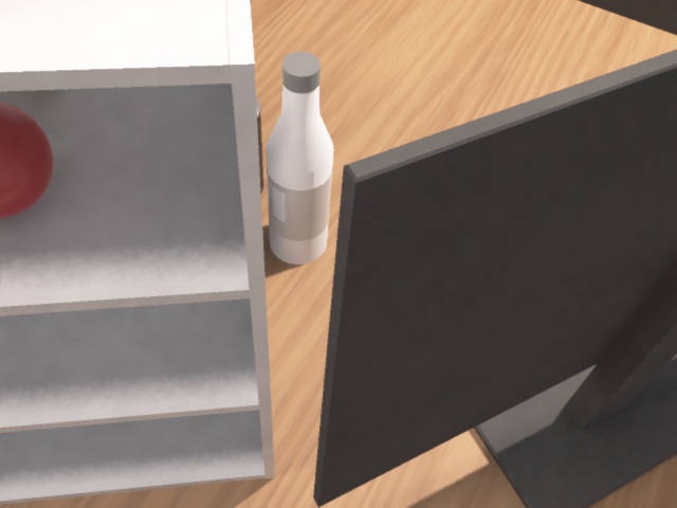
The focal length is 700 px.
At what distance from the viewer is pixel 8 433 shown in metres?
0.59

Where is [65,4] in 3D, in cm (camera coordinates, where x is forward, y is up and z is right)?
(25.3, 9.0, -9.9)

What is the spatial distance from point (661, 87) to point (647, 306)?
26.2cm

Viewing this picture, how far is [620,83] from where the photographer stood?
0.818 feet

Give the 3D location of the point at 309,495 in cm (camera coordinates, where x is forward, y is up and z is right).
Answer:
(58.3, -20.1, -2.4)

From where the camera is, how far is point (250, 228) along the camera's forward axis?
1.026ft

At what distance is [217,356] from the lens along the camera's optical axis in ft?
1.60

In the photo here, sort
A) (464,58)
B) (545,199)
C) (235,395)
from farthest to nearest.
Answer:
(464,58)
(235,395)
(545,199)

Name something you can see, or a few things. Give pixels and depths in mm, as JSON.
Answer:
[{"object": "bottle", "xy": [299, 166], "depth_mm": 604}]

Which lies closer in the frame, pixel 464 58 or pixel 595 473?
pixel 595 473

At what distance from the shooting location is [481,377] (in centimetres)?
44.2

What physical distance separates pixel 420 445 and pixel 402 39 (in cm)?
61.5

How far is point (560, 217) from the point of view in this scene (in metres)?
0.31

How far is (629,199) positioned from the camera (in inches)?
13.18

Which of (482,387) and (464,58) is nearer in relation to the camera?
(482,387)

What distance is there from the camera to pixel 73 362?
1.570ft

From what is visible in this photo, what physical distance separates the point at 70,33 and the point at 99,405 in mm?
287

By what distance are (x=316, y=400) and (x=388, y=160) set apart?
444 millimetres
